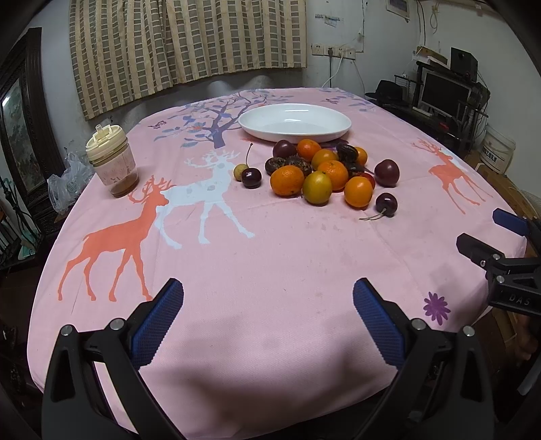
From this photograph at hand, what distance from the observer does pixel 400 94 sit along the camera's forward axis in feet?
3.250

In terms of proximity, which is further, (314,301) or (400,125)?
(400,125)

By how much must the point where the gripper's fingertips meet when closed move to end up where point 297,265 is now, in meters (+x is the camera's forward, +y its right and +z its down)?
(0.067, 0.029, 0.007)

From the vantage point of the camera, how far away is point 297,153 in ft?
1.083

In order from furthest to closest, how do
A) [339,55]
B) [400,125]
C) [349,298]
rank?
[339,55]
[400,125]
[349,298]

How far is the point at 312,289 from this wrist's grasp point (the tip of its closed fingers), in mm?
67

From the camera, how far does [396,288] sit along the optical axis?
163mm

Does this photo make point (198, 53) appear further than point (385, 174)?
Yes

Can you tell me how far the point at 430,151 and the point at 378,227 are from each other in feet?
1.120

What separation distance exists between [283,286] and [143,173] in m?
0.348

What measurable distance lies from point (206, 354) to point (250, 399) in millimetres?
51

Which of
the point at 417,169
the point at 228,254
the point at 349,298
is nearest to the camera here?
the point at 349,298

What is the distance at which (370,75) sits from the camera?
1.122 m

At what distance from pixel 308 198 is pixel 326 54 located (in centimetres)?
136.9

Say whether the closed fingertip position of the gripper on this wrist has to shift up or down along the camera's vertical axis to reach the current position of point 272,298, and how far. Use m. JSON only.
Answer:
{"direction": "down", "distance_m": 0.032}

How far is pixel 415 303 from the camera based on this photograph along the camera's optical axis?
0.148 meters

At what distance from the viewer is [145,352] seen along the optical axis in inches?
2.38

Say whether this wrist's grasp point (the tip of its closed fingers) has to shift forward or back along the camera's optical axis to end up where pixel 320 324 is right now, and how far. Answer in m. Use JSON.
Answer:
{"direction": "forward", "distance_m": 0.022}

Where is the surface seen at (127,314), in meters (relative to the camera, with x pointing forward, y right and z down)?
(0.161, -0.143, 0.093)

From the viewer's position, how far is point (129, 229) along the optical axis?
0.249 meters

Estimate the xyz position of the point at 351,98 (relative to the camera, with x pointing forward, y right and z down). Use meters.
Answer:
(0.658, 0.325, -0.485)

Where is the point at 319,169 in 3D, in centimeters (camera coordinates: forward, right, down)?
(27.0, 6.9, -7.2)

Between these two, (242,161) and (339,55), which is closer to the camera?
(242,161)

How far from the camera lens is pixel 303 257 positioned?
204 mm

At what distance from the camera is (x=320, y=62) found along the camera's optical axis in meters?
1.045

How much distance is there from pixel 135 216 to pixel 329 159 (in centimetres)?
30.4

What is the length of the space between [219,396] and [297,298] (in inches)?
4.22
